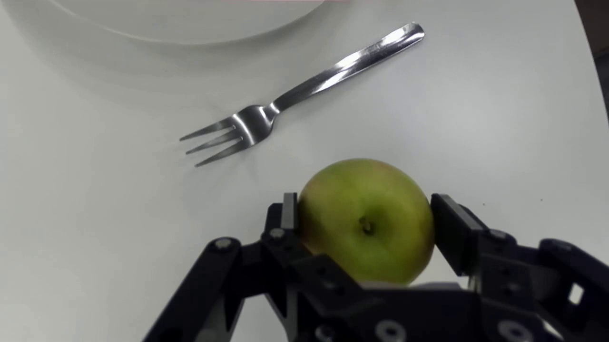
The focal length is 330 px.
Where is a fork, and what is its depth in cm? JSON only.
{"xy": [255, 124], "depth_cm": 21.6}
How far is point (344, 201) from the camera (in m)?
0.148
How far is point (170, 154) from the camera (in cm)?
21.2
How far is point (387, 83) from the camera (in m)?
0.232
